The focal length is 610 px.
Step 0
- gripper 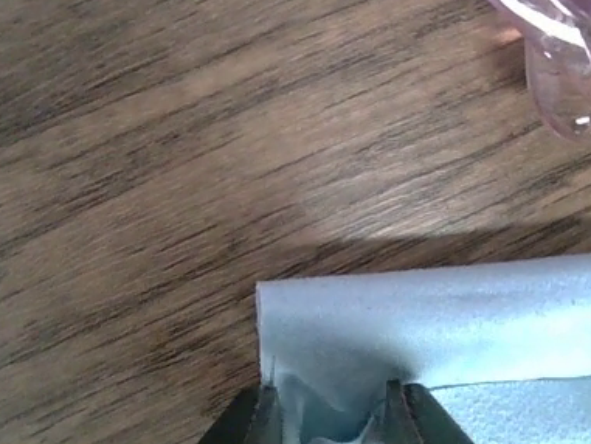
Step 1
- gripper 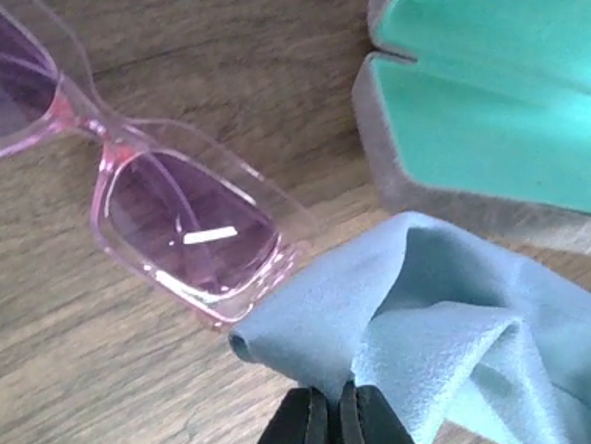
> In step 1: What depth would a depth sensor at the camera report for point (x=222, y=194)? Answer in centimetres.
about 19.5 centimeters
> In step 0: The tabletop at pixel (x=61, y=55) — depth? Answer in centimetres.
about 7.8 centimeters
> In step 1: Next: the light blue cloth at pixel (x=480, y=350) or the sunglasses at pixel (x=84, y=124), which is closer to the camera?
the light blue cloth
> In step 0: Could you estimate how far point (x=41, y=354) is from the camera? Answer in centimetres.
about 8.9 centimeters
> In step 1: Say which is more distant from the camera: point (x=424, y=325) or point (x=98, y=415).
point (x=98, y=415)
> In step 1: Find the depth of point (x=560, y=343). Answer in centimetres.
about 11.9 centimeters
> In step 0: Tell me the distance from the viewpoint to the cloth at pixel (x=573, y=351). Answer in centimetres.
about 9.9 centimeters
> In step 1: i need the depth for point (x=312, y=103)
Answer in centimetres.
about 21.4 centimeters
